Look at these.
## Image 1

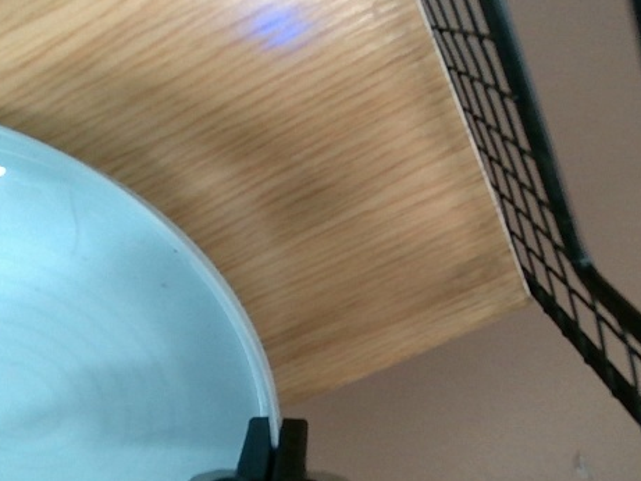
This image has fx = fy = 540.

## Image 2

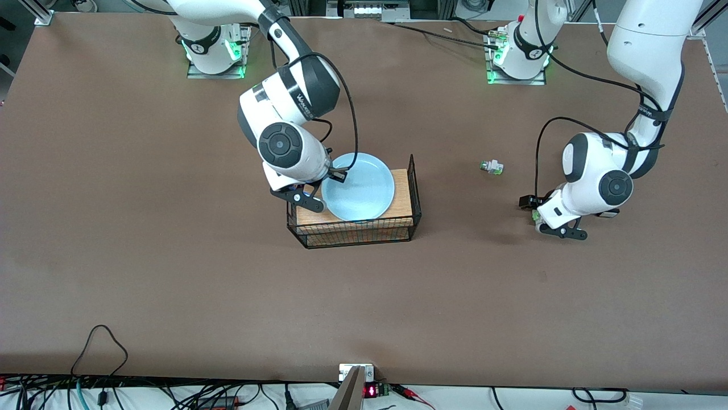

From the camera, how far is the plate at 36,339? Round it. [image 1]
Around 16 cm

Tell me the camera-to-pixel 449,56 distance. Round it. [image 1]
Around 29 cm

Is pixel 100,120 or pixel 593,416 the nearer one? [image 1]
Pixel 100,120

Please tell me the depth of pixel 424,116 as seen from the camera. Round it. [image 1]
Around 14 cm

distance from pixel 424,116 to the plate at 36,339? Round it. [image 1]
Around 13 cm

